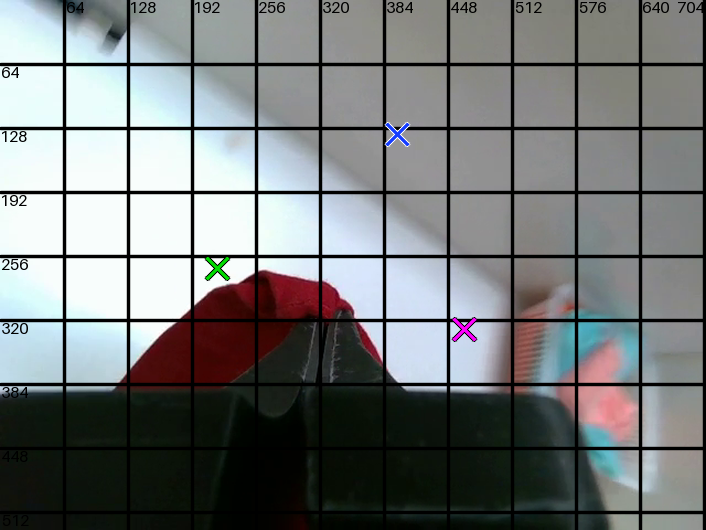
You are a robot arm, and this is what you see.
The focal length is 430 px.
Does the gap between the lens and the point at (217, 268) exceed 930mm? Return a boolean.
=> false
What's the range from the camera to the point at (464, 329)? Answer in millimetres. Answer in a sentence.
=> The estimated depth of the point at (464, 329) from the camera is 656mm.
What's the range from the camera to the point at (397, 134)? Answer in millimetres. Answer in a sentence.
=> In camera coordinates, the point at (397, 134) has a depth of 532mm.
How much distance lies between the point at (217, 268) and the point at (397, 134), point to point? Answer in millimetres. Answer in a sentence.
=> Taking depth into account, the point at (217, 268) and the point at (397, 134) are 270mm apart.
